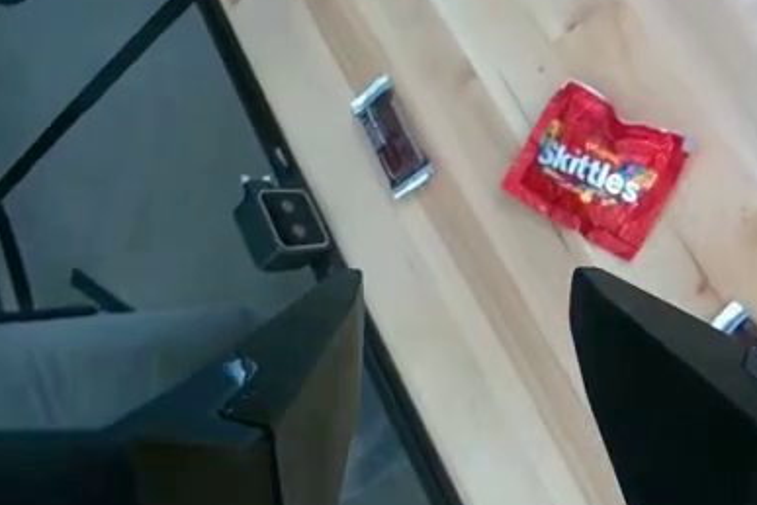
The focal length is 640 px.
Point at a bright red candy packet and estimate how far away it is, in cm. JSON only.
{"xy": [593, 175], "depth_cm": 33.3}
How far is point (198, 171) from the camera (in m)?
1.696
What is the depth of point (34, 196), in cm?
207.7
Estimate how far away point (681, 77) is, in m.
0.325
